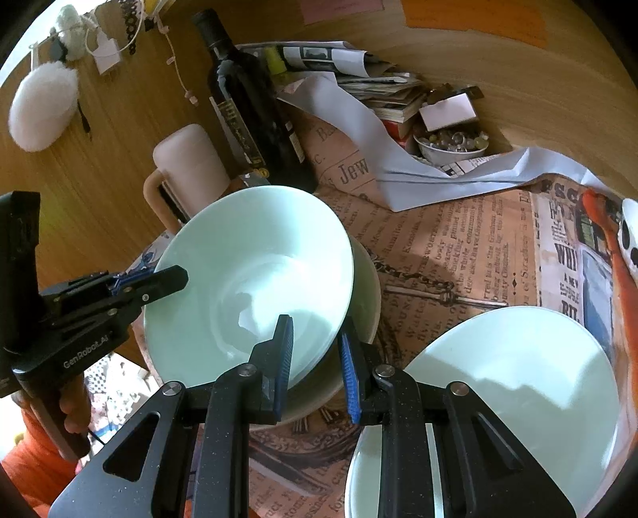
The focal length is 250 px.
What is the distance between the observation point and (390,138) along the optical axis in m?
0.28

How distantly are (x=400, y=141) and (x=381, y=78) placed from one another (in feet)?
0.29

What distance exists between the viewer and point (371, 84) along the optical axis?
23.4cm

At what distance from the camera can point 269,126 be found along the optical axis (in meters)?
0.25

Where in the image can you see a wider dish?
(365,295)

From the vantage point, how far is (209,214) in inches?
7.12

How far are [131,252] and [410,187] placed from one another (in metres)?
0.41

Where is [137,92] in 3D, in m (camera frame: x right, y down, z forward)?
(-0.246, -0.241, 0.215)

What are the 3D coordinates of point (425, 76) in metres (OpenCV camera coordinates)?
(0.171, -0.282, 0.261)

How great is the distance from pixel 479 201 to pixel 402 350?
0.20m

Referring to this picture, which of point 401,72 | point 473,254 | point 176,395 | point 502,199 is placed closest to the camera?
point 176,395

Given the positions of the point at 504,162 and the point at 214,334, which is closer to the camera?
the point at 214,334

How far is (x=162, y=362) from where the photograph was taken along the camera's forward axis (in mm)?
136

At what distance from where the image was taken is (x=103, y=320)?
0.310ft

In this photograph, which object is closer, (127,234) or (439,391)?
(439,391)

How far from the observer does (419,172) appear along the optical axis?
0.27 meters

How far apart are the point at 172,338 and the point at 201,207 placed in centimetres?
21.5

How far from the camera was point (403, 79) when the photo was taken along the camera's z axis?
0.711ft
